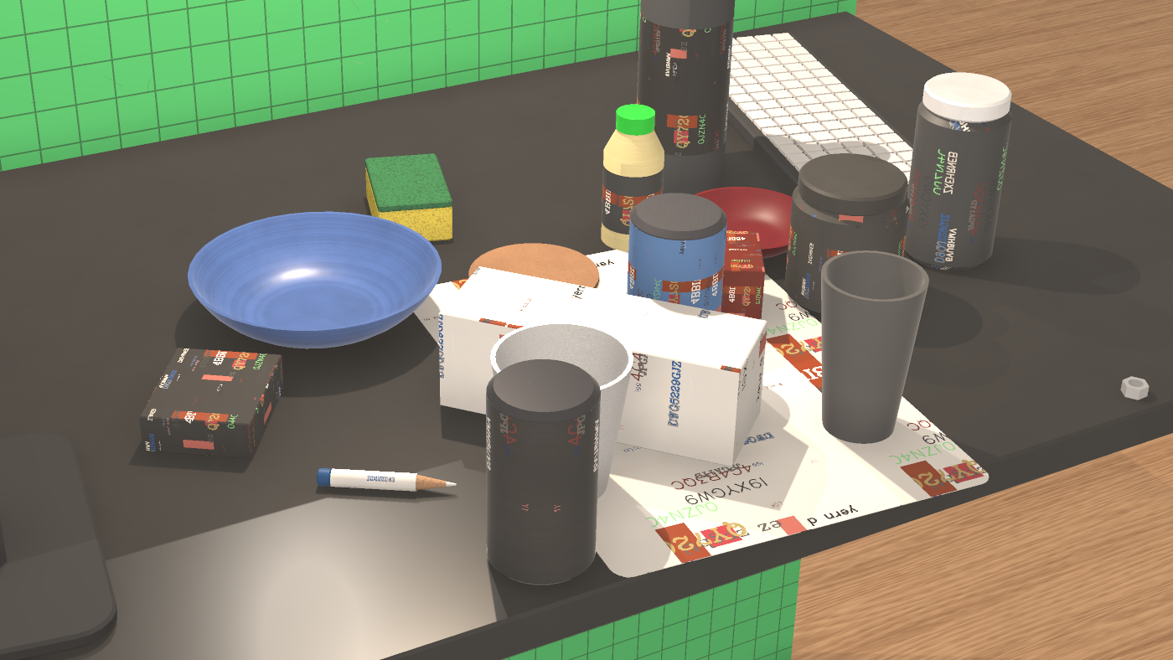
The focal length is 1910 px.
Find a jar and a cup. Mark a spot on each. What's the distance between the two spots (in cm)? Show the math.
Jar: pixel (958, 170), depth ≈ 144.4 cm
Cup: pixel (867, 340), depth ≈ 122.7 cm
Difference in the image plane ≈ 16.2 cm
Depth difference = 144.4 - 122.7 = 21.7 cm
Straight-line distance = sqrt(difference in the image plane^2 + depth difference^2) = sqrt(16.2^2 + 21.7^2) = 27.1 cm
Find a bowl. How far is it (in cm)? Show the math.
Pixel: (315, 277)
Edge pixels: (188, 280), (437, 280)
Size in the image = 437 - 188 = 249 px
True size ≈ 17.9 cm
Distance = focal length * true size / size in the image = 1910 * 17.9 / 249 = 137.3 cm
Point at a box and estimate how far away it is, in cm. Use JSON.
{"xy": [669, 344], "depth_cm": 123.8}
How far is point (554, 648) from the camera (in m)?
2.201
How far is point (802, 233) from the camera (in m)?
1.400
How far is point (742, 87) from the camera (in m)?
1.762
